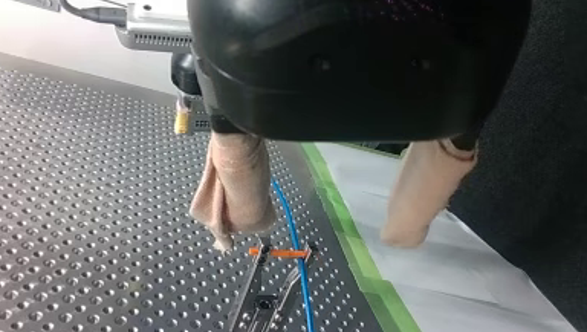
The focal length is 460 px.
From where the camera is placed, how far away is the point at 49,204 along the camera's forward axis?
47.2 cm

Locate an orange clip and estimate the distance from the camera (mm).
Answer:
(280, 254), 240 mm

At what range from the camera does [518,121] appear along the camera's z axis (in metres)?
0.779

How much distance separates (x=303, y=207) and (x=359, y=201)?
122 mm

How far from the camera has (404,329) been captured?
0.479m

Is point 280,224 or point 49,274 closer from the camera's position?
point 49,274

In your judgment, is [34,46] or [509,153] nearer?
[509,153]

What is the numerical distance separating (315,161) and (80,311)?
1.653 feet

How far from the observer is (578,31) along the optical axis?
2.397 feet

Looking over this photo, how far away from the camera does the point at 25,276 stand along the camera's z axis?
379 millimetres

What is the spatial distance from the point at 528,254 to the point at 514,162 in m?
0.156

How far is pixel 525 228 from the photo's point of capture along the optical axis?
2.516 ft

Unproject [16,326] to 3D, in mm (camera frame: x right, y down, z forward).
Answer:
(-201, 117, 339)

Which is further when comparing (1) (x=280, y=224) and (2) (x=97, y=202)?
(1) (x=280, y=224)

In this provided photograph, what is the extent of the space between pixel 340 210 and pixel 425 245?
13.9 centimetres

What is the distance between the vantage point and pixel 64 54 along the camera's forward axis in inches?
39.92

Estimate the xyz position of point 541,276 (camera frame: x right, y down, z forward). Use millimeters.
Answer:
(391, 173, 717)

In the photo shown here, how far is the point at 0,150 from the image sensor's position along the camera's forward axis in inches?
20.65
